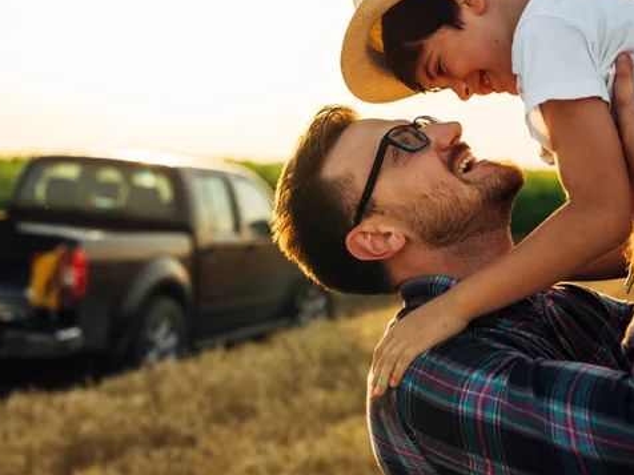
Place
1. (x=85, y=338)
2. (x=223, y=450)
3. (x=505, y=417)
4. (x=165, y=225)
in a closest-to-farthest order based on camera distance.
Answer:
(x=505, y=417) → (x=223, y=450) → (x=85, y=338) → (x=165, y=225)

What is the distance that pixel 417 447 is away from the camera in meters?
2.01

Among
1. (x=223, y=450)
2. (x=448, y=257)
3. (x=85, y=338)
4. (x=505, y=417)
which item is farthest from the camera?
(x=85, y=338)

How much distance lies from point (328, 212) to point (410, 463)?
0.76m

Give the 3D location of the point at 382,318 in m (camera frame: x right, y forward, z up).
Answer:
(0.70, 11.02, -0.86)

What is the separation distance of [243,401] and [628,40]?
4.48m

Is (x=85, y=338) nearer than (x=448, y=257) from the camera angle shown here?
No

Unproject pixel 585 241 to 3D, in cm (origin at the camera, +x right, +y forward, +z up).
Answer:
(59, 229, -1)

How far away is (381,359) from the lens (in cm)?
210

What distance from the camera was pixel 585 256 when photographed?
2302mm

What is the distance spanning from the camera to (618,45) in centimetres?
244

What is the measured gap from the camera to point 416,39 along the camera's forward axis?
292 cm

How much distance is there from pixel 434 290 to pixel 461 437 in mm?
517

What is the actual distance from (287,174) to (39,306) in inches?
200

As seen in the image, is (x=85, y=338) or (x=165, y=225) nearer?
(x=85, y=338)

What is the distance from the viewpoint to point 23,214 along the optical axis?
30.8 feet

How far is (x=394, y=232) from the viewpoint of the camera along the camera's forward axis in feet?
8.18

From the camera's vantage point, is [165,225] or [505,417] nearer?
[505,417]

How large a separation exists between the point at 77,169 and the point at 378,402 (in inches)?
302

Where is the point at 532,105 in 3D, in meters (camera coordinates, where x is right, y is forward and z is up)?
(0.49, 2.37, 0.30)

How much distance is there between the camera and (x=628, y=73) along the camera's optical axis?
7.58 ft

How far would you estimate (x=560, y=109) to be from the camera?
2.33 meters

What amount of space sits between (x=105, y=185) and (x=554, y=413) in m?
7.72
